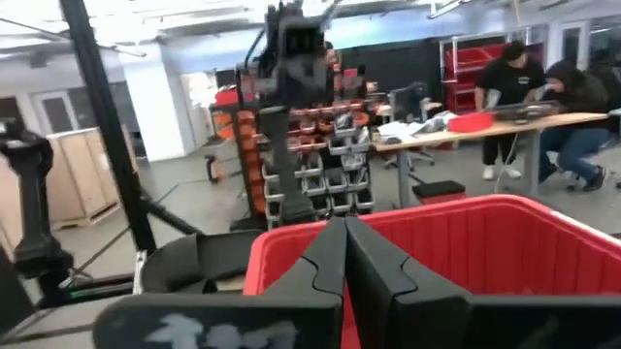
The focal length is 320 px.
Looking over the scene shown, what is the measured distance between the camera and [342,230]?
3.60 inches

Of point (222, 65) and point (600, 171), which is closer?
point (600, 171)

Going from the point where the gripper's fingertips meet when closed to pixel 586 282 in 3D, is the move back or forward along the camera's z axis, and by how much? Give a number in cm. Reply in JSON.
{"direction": "forward", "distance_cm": 27.3}

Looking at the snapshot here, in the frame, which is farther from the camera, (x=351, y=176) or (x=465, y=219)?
(x=351, y=176)

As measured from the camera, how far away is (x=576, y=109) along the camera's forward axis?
8.771ft

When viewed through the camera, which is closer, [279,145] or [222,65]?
[279,145]

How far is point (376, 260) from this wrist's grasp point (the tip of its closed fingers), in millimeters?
38

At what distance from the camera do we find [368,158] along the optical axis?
2.37m

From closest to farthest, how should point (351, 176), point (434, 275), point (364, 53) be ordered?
1. point (434, 275)
2. point (351, 176)
3. point (364, 53)

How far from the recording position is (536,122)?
2.37m

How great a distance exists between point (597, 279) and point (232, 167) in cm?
266.1

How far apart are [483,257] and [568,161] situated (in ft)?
9.81

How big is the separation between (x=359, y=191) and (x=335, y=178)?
22.3 centimetres

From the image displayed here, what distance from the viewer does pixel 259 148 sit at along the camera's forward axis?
2579 millimetres

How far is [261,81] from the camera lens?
0.42m

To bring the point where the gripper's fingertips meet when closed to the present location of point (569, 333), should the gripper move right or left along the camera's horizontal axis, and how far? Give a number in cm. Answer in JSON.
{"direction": "right", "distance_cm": 1.9}

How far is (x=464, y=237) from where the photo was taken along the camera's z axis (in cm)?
52.2

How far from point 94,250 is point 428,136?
3.04m

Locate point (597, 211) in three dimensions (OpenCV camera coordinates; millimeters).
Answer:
(2278, 274, 2484)

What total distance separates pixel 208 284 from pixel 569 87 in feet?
10.98

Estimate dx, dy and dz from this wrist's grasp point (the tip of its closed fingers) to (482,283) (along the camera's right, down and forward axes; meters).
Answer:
(0.287, 0.166, 0.434)

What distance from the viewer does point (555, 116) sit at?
2490 mm

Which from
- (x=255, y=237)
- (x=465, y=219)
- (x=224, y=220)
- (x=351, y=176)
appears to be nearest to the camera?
(x=465, y=219)

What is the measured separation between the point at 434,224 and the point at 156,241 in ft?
2.20

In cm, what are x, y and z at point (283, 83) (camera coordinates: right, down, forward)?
(-3.5, -11.9, 40.2)

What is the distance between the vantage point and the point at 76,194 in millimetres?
3265

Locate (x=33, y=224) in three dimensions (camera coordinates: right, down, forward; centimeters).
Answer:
(-64.1, 10.9, 72.0)
